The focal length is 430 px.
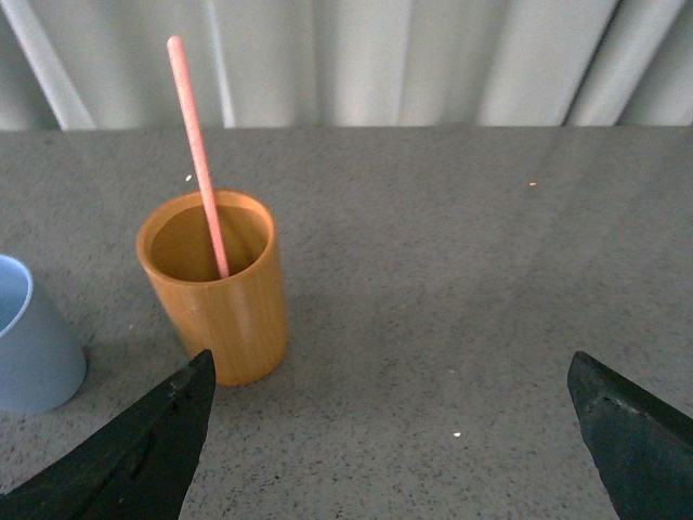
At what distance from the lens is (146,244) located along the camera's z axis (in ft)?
0.805

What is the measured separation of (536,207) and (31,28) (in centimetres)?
55.1

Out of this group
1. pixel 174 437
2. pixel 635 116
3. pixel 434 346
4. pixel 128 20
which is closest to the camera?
pixel 174 437

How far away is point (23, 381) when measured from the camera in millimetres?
262

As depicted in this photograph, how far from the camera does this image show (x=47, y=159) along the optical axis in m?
0.487

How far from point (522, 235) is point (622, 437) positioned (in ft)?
1.273

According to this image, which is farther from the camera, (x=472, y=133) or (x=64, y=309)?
(x=472, y=133)

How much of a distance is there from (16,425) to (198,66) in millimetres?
400

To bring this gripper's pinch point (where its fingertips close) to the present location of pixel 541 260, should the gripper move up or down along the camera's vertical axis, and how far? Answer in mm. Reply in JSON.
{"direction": "up", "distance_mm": 28}

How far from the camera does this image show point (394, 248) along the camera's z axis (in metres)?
0.422

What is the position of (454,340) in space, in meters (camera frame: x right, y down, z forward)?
(0.090, 0.063, 0.361)

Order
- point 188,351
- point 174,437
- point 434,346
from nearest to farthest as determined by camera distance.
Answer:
point 174,437, point 188,351, point 434,346

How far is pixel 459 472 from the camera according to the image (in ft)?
0.961

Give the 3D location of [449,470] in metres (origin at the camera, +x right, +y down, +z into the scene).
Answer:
(0.070, 0.140, 0.294)

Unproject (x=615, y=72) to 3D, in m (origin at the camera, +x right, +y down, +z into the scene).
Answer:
(0.325, -0.235, 0.518)

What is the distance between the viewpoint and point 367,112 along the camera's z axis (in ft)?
1.764

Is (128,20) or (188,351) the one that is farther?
(128,20)

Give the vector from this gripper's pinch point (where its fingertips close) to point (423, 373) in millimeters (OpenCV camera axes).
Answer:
(53, 62, 239)

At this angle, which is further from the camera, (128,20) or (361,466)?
(128,20)

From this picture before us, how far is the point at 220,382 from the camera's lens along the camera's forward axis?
319mm

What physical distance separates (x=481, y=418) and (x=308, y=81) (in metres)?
0.416

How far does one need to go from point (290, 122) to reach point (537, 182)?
309mm

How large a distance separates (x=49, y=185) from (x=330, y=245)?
0.315 metres

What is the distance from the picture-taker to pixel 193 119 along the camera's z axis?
24.3 centimetres

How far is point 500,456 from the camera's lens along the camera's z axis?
301 mm

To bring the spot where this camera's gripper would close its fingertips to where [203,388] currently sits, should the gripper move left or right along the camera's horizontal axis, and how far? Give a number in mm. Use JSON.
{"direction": "left", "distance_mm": 39}

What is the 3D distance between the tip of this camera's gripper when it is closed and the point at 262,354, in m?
0.215
